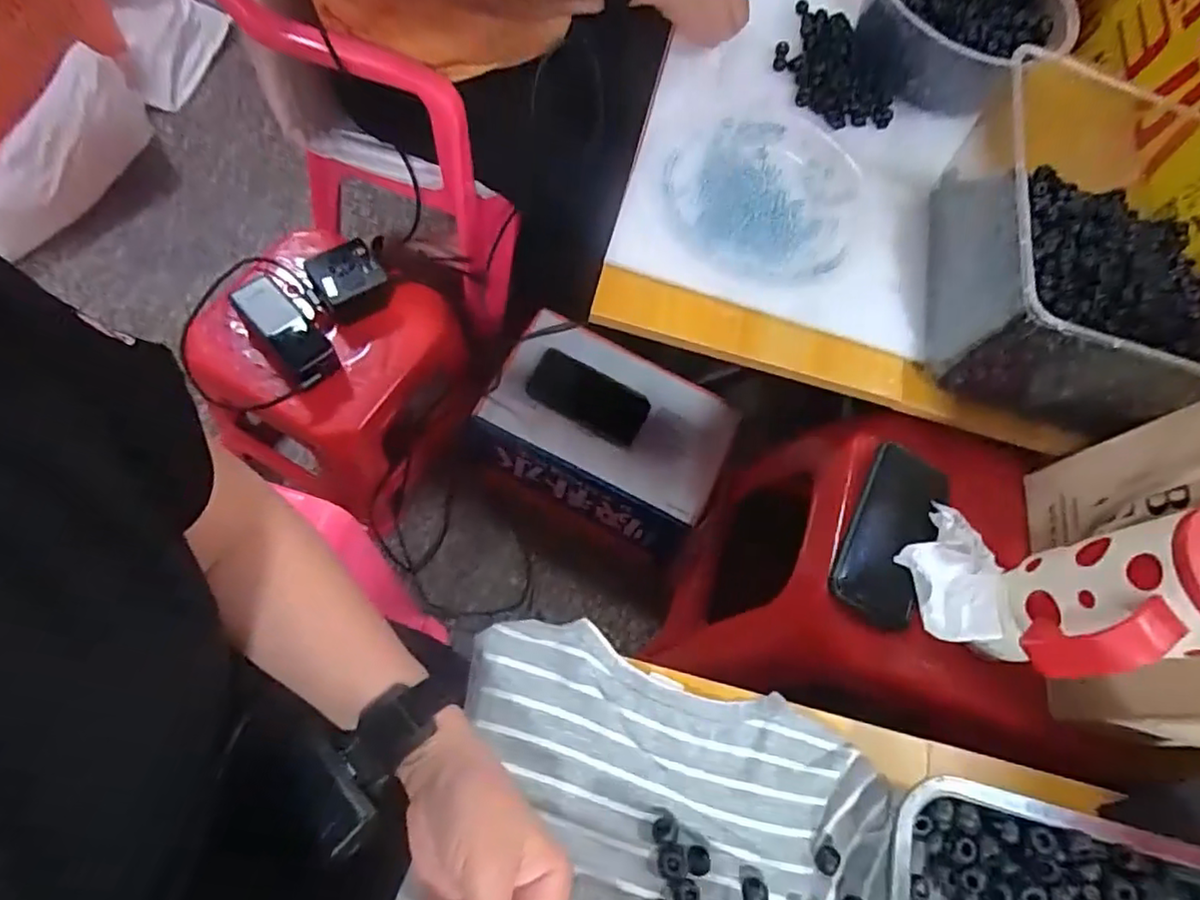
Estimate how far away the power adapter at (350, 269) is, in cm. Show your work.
Opposite edges: (313, 289), (375, 257)
Physical size parallel to the image plane ≈ 8.3 cm
Apparent size = √((375 − 313)² + (289 − 257)²) = 70 px
Focal length ≈ 630 px
Depth = focal length × physical size ÷ apparent size = 630 × 8.3 ÷ 70 = 74.7 cm
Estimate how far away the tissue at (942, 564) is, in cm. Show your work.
Opposite edges: (934, 501), (996, 640)
Physical size parallel to the image plane ≈ 13.1 cm
Apparent size = √((996 − 934)² + (640 − 501)²) = 152 px
Depth = focal length × physical size ÷ apparent size = 630 × 13.1 ÷ 152 = 54.3 cm
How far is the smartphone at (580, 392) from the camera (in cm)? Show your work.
Opposite edges: (533, 369), (641, 427)
Physical size parallel to the image plane ≈ 17.2 cm
Apparent size = √((641 − 533)² + (427 − 369)²) = 123 px
Depth = focal length × physical size ÷ apparent size = 630 × 17.2 ÷ 123 = 88.1 cm
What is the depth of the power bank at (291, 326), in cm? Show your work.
Opposite edges: (254, 277), (320, 381)
Physical size parallel to the image plane ≈ 13.9 cm
Apparent size = √((320 − 254)² + (381 − 277)²) = 123 px
Depth = focal length × physical size ÷ apparent size = 630 × 13.9 ÷ 123 = 71.2 cm
